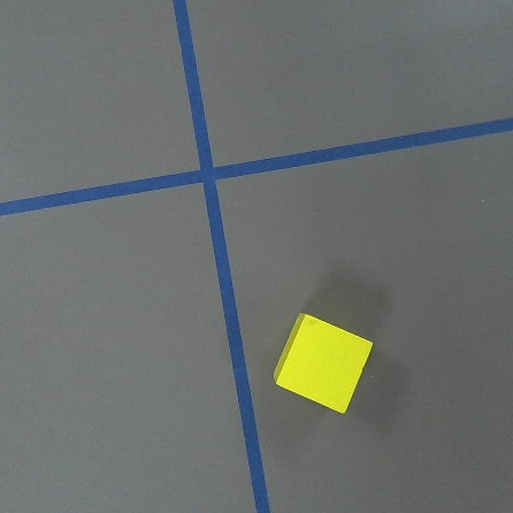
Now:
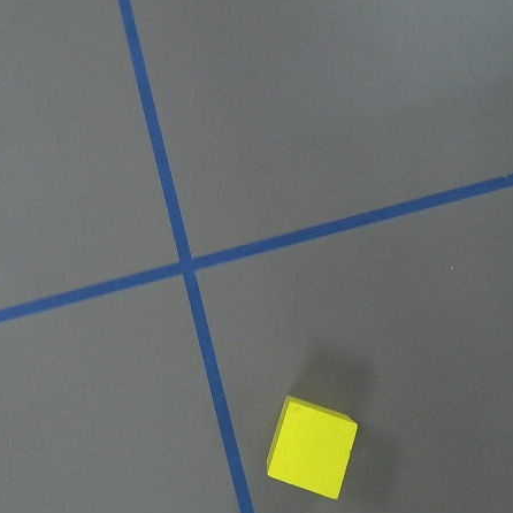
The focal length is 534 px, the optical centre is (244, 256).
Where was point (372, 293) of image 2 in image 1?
[395, 218]
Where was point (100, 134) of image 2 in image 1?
[126, 27]
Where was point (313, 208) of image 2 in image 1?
[343, 125]
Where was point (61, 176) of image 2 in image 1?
[82, 69]
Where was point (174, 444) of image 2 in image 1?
[182, 352]
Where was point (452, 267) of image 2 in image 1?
[480, 198]
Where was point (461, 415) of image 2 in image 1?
[473, 347]
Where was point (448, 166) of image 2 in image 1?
[487, 93]
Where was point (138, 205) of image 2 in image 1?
[161, 106]
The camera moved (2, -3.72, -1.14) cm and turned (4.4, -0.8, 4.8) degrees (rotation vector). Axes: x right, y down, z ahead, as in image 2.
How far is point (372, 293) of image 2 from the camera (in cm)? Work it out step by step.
In image 1: (395, 218)
Lens distortion: small
With the camera's turn undone = (395, 218) rotated by (-4.4, 0.8, -4.8) degrees = (401, 246)
Disparity in y = 246 − 293 = -47 px
Pixels from centre = 246 − 256 = -10 px
Depth = (focal length × move down − pixels from centre × move ahead) / disparity = (534 × (-3.72) − (-10) × (-1.14)) / (-47) = (-1986.48 − 11.4) / (-47) = -1997.88 / (-47) = 42.5 cm
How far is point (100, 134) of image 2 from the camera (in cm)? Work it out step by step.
In image 1: (126, 27)
Lens distortion: small
With the camera's turn undone = (126, 27) rotated by (-4.4, 0.8, -4.8) degrees = (121, 85)
Disparity in y = 85 − 134 = -49 px
Pixels from centre = 85 − 256 = -171 px
Depth = (focal length × move down − pixels from centre × move ahead) / disparity = (534 × (-3.72) − (-171) × (-1.14)) / (-49) = (-1986.48 − 194.94) / (-49) = -2181.42 / (-49) = 44.5 cm
